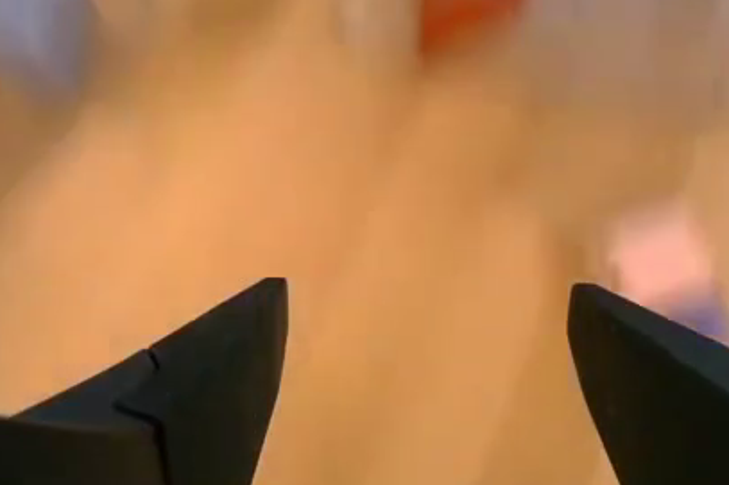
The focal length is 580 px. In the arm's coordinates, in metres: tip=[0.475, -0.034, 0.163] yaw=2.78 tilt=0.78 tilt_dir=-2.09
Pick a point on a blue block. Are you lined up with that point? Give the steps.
Blue block: pixel (34, 22)
Spot straight below the gripper: (340, 395)
Error right in the image ≈ -0.167 m
Error up in the image ≈ 0.185 m
Image right, in the arm's axes = (cos(yaw), sin(yaw)) = (cos(2.78), sin(2.78)) = (-0.935, 0.354)
Image up, in the arm's axes = (-sin(yaw), cos(yaw)) = (-0.354, -0.935)
Move = error right × image right + error up × image up = -0.167 × (-0.935, 0.354) + 0.185 × (-0.354, -0.935) = (0.091, -0.232) m
Goal = tip + move = (0.475, -0.034) + (0.091, -0.232) = (0.566, -0.266) m
Distance to move = √(0.091² + (-0.232)²) = 0.249 m
Lined up (within 0.02 m)? 0.249 ≥ 0.02, so no
